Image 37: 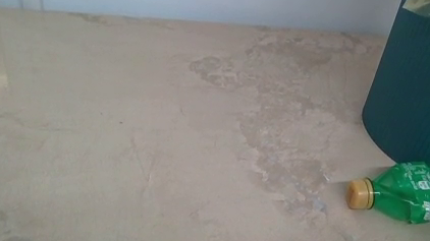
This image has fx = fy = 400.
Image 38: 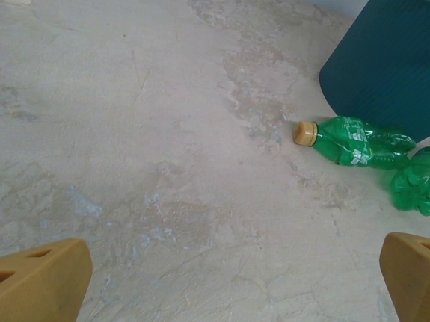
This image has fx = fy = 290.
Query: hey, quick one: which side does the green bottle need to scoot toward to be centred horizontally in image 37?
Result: Left.
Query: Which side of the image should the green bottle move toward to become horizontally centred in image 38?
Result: Left.
